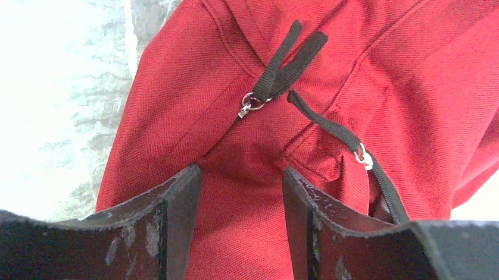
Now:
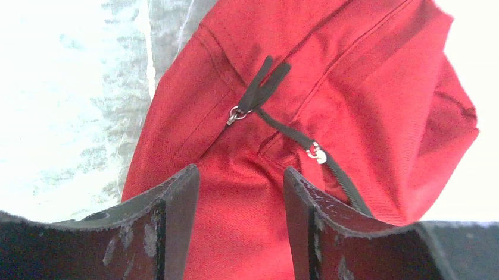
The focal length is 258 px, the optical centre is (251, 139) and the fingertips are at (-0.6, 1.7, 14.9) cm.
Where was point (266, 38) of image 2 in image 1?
out of view
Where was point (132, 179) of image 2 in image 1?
[111, 180]
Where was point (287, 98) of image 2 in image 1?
[319, 80]
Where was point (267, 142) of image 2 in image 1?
[294, 141]
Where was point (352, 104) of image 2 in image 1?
[401, 91]
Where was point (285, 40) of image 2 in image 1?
[317, 0]
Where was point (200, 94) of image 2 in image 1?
[199, 72]
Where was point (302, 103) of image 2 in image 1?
[341, 88]
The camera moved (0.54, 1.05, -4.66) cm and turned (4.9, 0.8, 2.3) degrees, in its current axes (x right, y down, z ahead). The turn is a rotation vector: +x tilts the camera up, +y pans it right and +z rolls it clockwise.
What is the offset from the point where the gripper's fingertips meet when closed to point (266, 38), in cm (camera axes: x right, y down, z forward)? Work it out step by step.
In image 1: out of view, so can't triangulate
Depth by eye ~ 19.8 cm
Right of the camera = (x - centre x) * depth / focal length = (266 - 251) * 19.8 / 258 = 1.2 cm
Down from the camera = (y - centre y) * depth / focal length = (38 - 139) * 19.8 / 258 = -7.8 cm
From the fingertips = (right, down, depth) - fingertips = (1.2, -7.8, 19.8) - (-0.6, 1.7, 14.9) = (1.8, -9.5, 4.9) cm
Would the fingertips close on that exact spot? no
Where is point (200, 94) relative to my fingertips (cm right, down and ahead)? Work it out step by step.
In image 1: (199, 72)
Lens distortion: small
With the camera's turn undone = (199, 72) rotated by (-4.9, -0.8, -2.3) degrees = (194, 97)
Shift in x = 194 - 200 = -6 px, too small to triangulate
Depth by eye ~ 17.8 cm
Right of the camera = (x - centre x) * depth / focal length = (200 - 251) * 17.8 / 258 = -3.5 cm
Down from the camera = (y - centre y) * depth / focal length = (94 - 139) * 17.8 / 258 = -3.1 cm
From the fingertips = (right, down, depth) - fingertips = (-3.5, -3.1, 17.8) - (-0.6, 1.7, 14.9) = (-2.9, -4.8, 2.9) cm
Would the fingertips close on that exact spot? no
